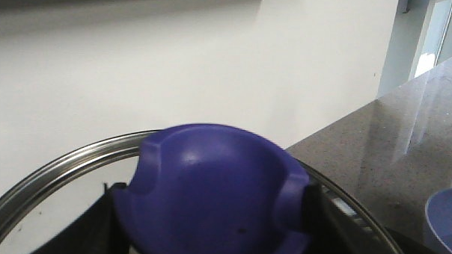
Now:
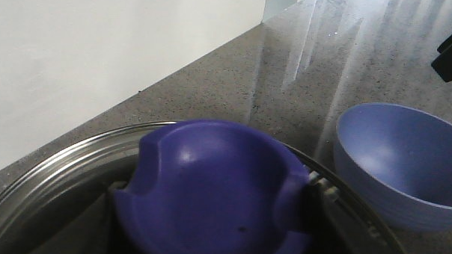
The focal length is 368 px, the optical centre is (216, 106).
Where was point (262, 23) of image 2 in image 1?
[376, 100]
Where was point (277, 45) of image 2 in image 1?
[392, 122]
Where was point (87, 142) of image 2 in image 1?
moved
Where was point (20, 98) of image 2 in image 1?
hidden
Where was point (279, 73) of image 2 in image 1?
[395, 150]
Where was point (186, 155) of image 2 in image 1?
moved
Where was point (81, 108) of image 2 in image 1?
hidden
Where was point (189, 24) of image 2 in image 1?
[311, 103]
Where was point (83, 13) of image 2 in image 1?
[238, 99]
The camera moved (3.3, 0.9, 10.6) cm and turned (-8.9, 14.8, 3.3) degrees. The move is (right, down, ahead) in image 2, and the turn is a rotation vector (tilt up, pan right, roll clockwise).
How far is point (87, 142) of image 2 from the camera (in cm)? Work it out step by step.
In image 1: it moved, so can't triangulate
Estimated depth ≈ 18.2 cm
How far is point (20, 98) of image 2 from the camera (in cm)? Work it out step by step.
In image 1: hidden, so can't triangulate
Estimated depth ≈ 34.5 cm
